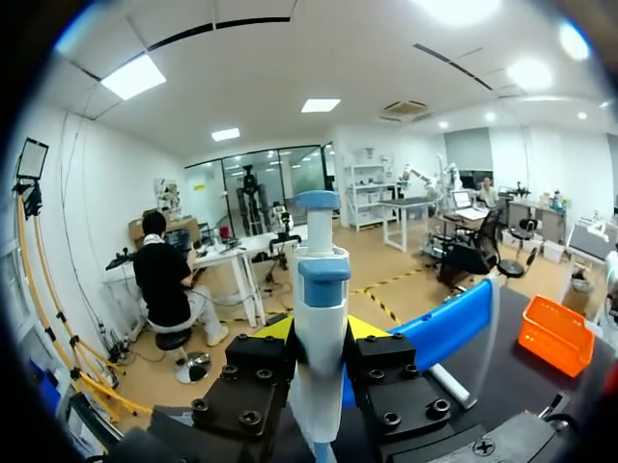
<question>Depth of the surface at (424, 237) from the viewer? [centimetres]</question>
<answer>Roughly 311.6 centimetres.</answer>
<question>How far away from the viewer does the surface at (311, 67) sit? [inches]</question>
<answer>Roughly 70.3 inches.</answer>
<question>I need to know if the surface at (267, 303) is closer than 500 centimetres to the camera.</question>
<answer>Yes.</answer>
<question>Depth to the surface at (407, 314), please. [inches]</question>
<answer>Roughly 63.8 inches.</answer>
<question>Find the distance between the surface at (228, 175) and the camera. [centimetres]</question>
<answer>Roughly 499.3 centimetres.</answer>
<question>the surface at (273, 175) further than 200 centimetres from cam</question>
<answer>Yes.</answer>
